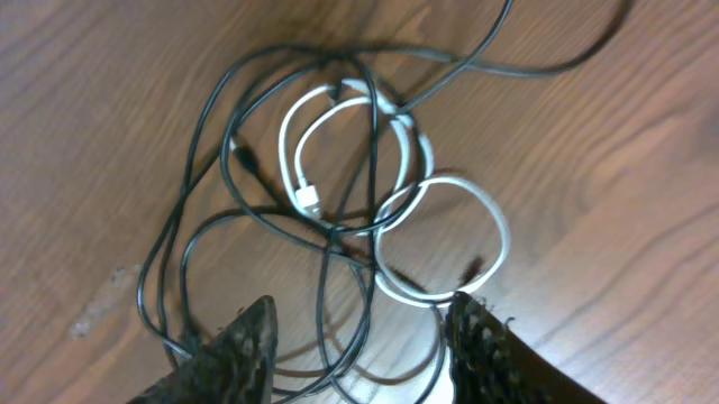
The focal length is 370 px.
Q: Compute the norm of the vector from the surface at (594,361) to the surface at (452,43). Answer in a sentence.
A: The 3D distance between the surface at (594,361) and the surface at (452,43) comes to 27.0cm.
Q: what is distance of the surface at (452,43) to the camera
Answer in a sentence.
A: The surface at (452,43) is at a depth of 28.2cm.
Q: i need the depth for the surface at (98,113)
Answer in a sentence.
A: The surface at (98,113) has a depth from the camera of 29.7cm.
